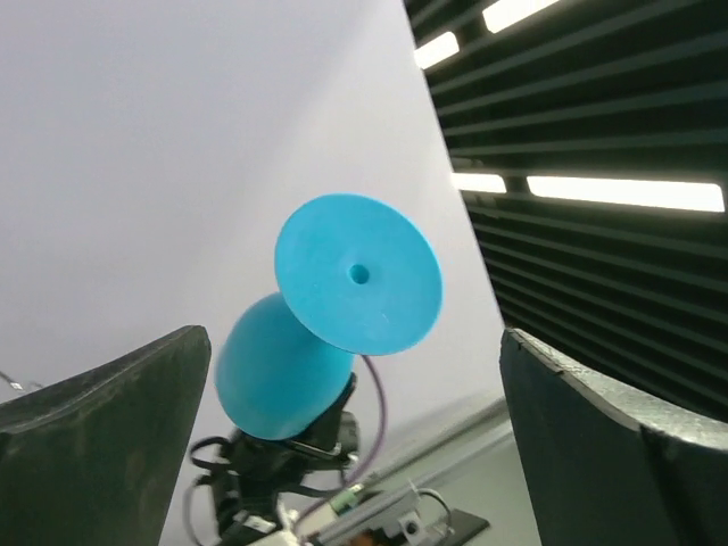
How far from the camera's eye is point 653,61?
5.864 ft

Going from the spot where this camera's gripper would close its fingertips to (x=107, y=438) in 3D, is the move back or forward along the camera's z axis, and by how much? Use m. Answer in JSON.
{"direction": "back", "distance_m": 0.056}

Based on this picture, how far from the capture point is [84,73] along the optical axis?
69.2 centimetres

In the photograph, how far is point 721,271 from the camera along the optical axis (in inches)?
78.12

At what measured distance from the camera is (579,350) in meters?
3.225

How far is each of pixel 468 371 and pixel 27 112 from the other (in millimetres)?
855

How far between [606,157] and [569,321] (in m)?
1.260

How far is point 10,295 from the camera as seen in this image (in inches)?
27.85

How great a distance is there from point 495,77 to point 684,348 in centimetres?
169.4

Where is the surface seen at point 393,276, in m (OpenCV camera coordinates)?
(0.012, 0.002, 0.207)

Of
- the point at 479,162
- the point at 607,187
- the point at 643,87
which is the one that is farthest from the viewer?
the point at 479,162

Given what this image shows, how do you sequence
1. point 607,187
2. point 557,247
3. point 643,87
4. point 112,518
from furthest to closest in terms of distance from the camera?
point 557,247, point 607,187, point 643,87, point 112,518

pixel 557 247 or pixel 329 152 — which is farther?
pixel 557 247

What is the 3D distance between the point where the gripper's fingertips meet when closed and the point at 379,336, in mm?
47

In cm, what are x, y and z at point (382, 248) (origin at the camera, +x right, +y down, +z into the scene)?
(0.8, -1.0, 21.0)

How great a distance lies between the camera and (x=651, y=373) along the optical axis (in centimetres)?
267.7

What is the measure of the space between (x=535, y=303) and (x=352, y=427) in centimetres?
319.3

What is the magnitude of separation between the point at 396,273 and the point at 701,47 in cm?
193.4

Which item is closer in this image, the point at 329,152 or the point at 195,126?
the point at 195,126

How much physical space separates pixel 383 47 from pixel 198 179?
36.9 centimetres

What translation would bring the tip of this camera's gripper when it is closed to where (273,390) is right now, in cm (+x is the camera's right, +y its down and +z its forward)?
(-4.7, 4.7, 12.6)

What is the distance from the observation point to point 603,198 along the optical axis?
89.12 inches

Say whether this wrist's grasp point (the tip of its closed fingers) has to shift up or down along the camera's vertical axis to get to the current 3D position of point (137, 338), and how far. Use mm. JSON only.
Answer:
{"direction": "down", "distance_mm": 83}

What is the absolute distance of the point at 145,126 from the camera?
72.6cm

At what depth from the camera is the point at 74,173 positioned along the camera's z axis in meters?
0.708

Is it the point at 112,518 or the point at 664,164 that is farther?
the point at 664,164

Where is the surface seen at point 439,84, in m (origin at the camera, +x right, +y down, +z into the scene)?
(0.489, -1.211, 3.172)
